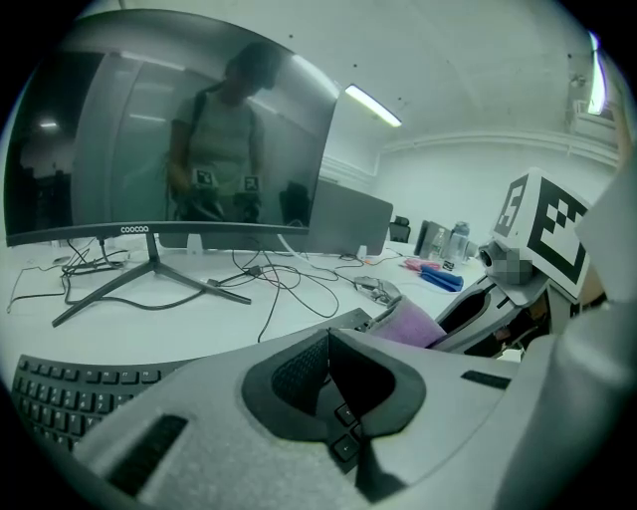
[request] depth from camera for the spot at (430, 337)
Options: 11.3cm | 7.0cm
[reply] 11.3cm
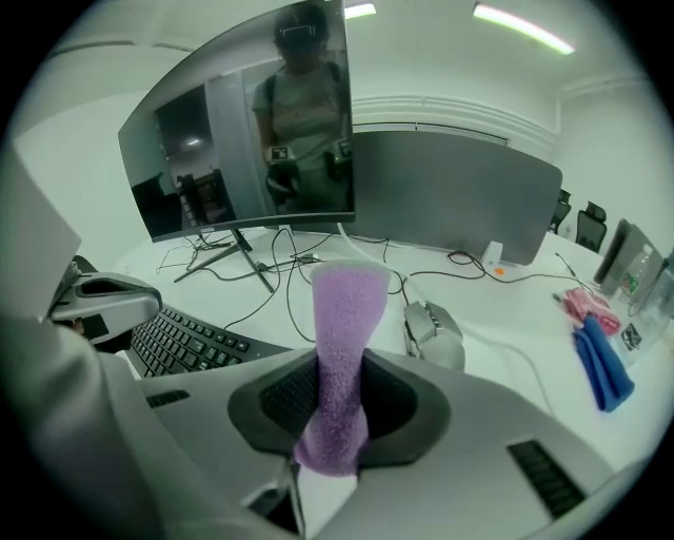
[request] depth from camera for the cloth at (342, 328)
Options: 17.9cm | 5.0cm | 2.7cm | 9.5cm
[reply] 9.5cm
